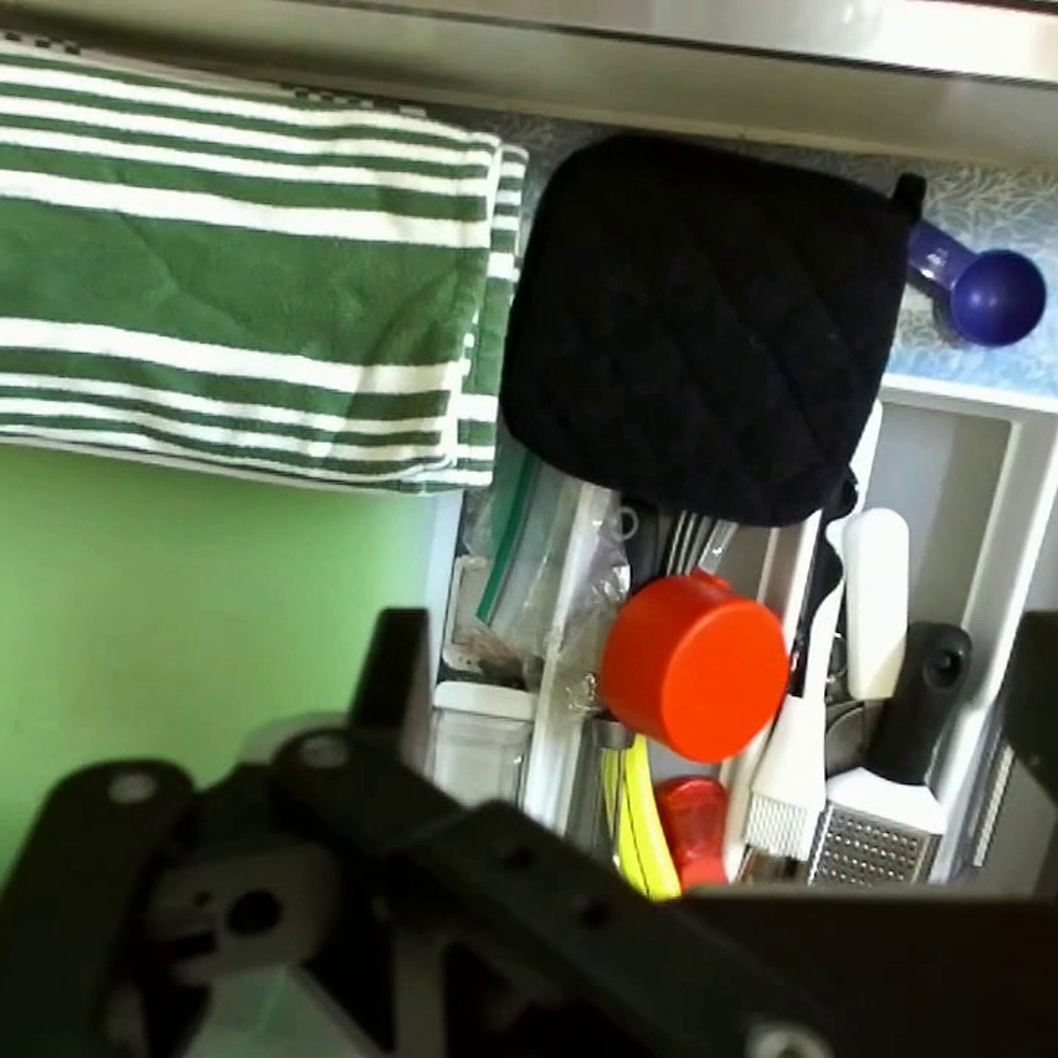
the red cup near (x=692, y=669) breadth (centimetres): 9.1
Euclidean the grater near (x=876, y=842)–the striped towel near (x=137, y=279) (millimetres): 476
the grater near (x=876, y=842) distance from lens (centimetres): 59.2
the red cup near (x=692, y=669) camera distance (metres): 0.518
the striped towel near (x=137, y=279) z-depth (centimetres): 48.0
